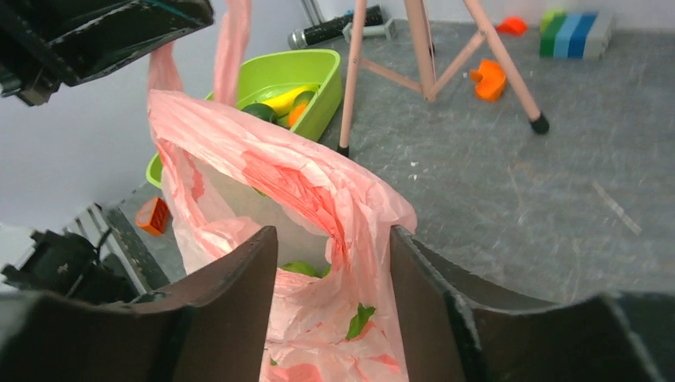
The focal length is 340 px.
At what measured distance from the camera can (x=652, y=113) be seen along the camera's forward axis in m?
0.402

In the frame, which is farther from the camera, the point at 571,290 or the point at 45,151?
the point at 45,151

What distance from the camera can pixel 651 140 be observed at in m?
0.382

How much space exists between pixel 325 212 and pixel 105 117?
2.441 ft

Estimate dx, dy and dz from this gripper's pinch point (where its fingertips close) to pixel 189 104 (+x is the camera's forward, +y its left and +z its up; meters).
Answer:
(0.035, 0.077, 0.064)

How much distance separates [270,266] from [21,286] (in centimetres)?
45.5

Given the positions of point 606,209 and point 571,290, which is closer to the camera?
point 571,290

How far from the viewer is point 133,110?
2.410 feet

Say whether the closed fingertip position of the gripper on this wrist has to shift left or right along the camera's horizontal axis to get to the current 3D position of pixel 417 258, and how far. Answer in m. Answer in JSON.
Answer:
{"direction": "right", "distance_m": 0.025}

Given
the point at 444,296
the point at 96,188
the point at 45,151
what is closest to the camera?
the point at 444,296

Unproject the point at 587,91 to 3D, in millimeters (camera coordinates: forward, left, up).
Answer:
(456, -336, 136)

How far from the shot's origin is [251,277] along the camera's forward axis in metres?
0.101

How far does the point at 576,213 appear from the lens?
0.362 meters

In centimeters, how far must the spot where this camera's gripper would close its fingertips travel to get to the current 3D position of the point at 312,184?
2.3

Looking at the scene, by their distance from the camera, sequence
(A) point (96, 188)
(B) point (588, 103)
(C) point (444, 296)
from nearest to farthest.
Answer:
(C) point (444, 296)
(B) point (588, 103)
(A) point (96, 188)

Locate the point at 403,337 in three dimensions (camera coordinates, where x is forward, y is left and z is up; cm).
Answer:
(11.8, -2.3, -5.0)

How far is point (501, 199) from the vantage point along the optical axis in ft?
1.326

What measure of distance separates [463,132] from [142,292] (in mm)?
541

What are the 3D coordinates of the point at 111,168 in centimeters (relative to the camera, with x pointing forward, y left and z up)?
(74.6, 49.1, 5.3)

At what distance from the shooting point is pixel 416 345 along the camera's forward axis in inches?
3.89

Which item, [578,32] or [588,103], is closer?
[588,103]

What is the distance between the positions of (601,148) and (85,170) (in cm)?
89.4

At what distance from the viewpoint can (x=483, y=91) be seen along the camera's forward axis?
0.511m

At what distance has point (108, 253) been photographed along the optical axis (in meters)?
0.617

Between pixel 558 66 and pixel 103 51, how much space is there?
1.857 ft

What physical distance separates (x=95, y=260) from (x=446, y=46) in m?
0.703

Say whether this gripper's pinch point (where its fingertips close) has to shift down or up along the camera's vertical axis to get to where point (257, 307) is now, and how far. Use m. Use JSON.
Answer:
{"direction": "down", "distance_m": 0.019}
